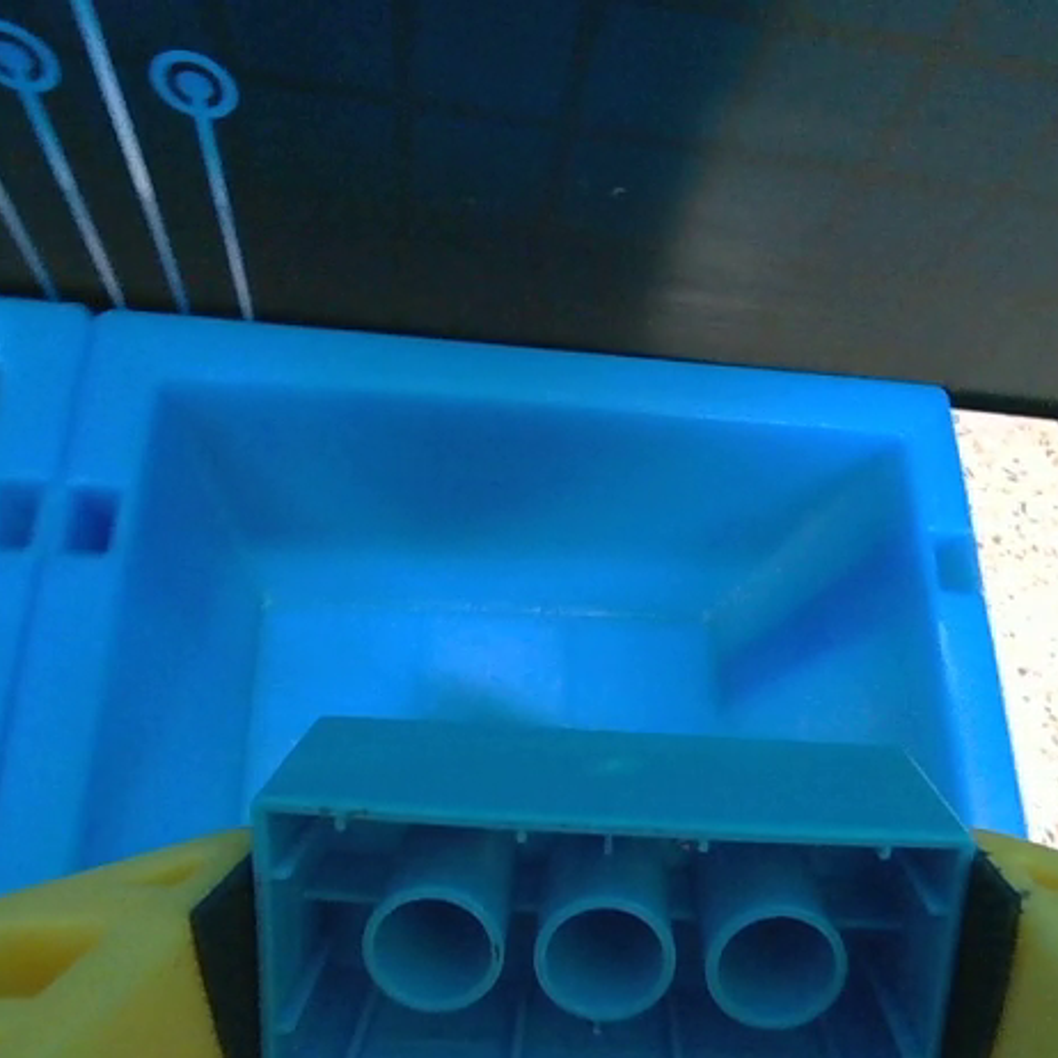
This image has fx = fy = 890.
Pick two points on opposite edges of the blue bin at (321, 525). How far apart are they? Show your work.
Physical span ≈ 15.2 cm
Opposite edges: (34, 614), (972, 542)
Span in the image = √((972 − 34)² + (614 − 542)²) = 941 px
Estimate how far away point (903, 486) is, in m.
0.165
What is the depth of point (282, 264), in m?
0.249
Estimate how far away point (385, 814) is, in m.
0.077
